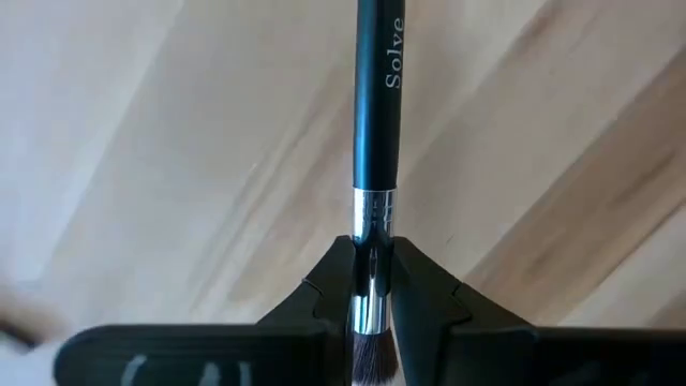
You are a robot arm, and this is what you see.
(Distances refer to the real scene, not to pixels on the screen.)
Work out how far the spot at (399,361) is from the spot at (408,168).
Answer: The direct distance between the spot at (399,361) and the spot at (408,168) works out to 0.060 metres.
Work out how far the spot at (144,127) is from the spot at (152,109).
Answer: The direct distance between the spot at (144,127) and the spot at (152,109) works out to 0.007 metres.
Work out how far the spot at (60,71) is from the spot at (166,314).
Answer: The direct distance between the spot at (60,71) and the spot at (166,314) works out to 0.094 metres.
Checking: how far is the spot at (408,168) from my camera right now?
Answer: The spot at (408,168) appears at a camera distance of 0.118 metres.
